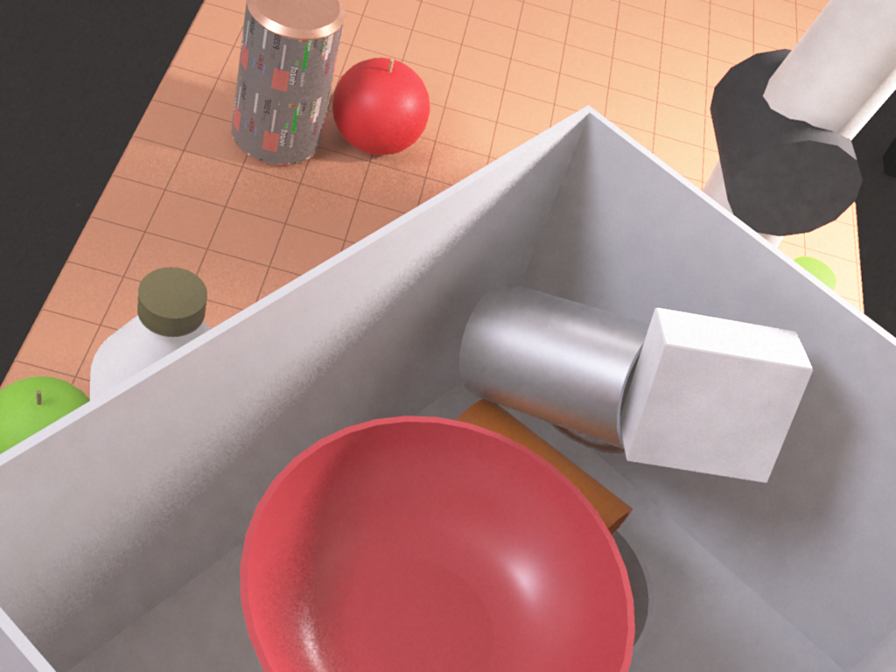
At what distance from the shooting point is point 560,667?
53.8 centimetres

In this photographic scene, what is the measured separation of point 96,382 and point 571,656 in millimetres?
250

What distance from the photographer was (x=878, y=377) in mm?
620

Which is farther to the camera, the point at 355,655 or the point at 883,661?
the point at 883,661

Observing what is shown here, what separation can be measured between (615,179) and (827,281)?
0.164 metres

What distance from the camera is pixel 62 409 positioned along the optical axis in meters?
0.667

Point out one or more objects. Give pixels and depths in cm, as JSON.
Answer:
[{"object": "can", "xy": [285, 78], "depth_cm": 83.9}, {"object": "box", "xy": [713, 395], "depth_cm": 59.3}]

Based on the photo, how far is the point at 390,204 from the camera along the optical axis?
90.6 cm

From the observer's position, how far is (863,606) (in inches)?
27.65

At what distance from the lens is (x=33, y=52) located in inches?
87.00

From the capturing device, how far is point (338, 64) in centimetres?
99.3

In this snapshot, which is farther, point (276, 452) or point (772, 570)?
point (772, 570)

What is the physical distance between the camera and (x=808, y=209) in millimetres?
796

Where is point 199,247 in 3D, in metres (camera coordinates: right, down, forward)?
(-0.167, -0.060, 0.839)

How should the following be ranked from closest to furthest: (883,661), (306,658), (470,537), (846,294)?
1. (306,658)
2. (470,537)
3. (883,661)
4. (846,294)

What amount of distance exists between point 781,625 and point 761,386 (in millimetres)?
223

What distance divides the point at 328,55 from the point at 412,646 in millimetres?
444

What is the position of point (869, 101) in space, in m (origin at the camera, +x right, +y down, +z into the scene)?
(0.253, -0.141, 0.748)
